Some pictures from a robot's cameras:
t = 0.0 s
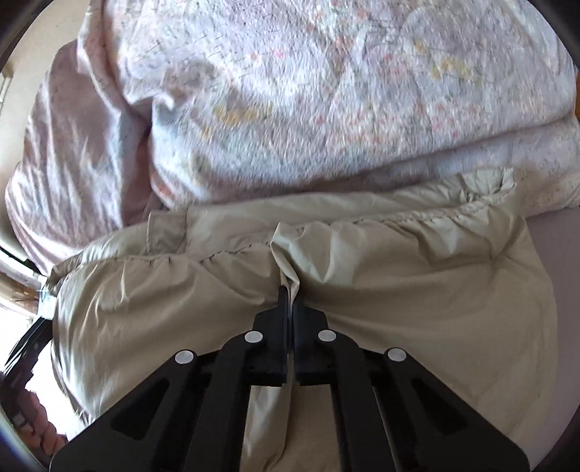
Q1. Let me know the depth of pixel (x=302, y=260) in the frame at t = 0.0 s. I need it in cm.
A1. ~12 cm.

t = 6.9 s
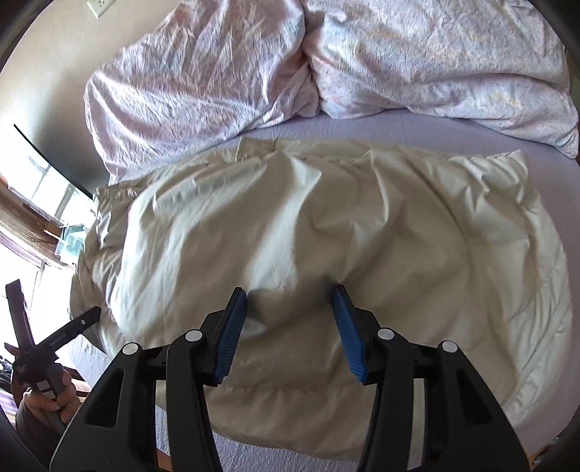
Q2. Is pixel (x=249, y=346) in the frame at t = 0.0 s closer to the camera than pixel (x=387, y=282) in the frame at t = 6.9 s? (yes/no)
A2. Yes.

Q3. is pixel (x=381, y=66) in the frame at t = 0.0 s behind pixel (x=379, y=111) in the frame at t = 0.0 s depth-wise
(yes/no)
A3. No.

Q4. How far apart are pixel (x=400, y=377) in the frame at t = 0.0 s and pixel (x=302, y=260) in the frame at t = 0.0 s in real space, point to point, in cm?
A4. ~8 cm.

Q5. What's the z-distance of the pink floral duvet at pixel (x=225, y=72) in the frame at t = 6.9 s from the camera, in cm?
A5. ~22 cm.

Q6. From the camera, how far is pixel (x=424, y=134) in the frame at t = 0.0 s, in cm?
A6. ~12 cm.

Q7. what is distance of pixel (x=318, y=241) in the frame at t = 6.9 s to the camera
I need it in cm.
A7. ~11 cm.

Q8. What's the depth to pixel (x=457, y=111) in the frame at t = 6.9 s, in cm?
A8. ~20 cm.

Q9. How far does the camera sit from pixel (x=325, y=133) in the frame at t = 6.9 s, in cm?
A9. ~25 cm.

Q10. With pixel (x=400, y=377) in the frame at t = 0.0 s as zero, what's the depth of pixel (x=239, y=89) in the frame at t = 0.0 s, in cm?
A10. ~7 cm.

